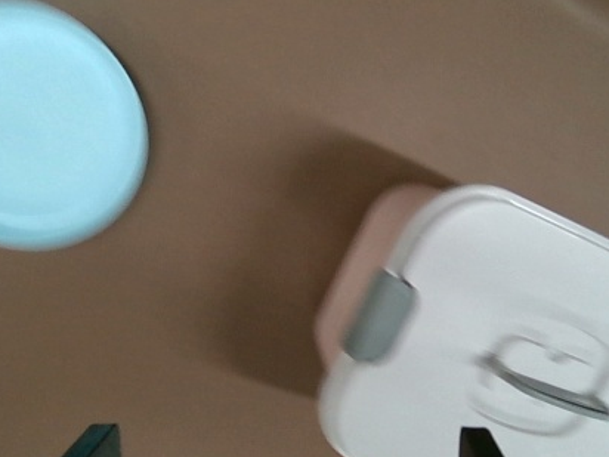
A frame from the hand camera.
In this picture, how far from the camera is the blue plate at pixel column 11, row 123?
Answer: 46 cm
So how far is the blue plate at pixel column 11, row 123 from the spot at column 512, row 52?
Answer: 44 cm
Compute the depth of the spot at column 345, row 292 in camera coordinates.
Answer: 50 cm
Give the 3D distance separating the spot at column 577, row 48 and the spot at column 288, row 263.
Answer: 35 cm
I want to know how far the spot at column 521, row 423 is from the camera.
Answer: 46 cm
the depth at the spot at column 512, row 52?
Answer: 53 cm
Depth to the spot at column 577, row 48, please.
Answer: 54 cm
